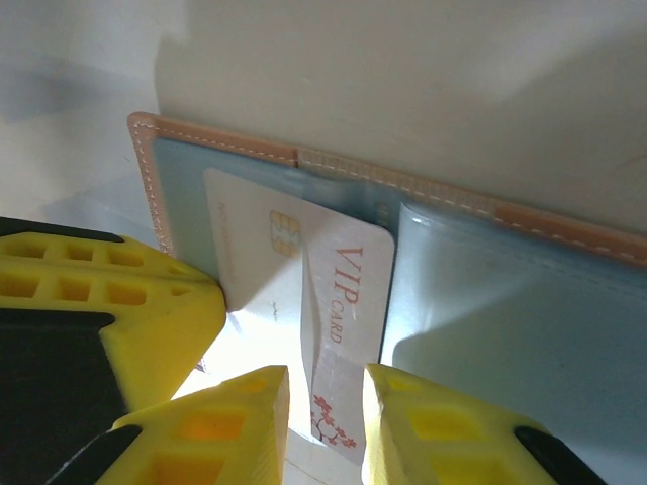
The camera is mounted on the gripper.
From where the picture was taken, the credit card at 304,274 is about 0.102m away.
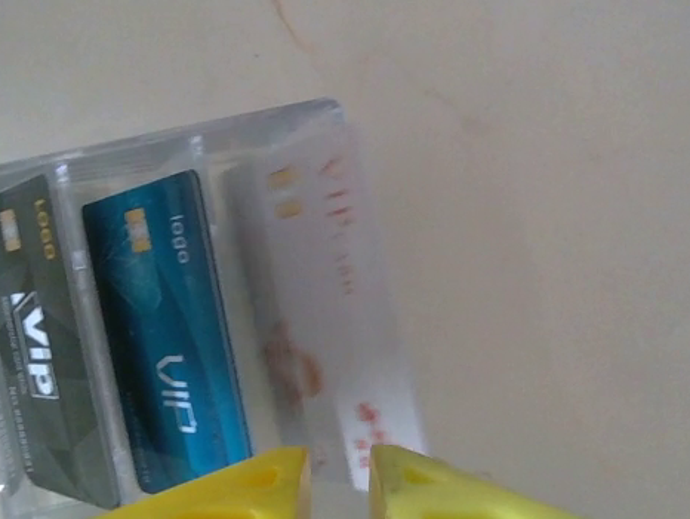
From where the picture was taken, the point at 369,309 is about 0.191m away.
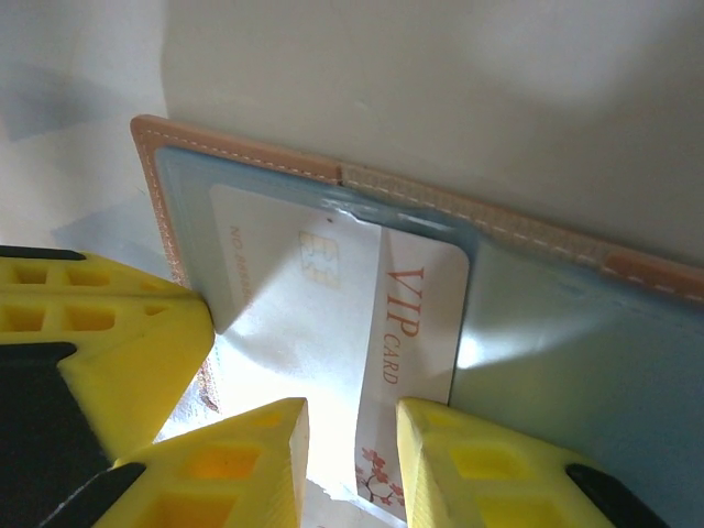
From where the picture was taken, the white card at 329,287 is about 0.090m away.
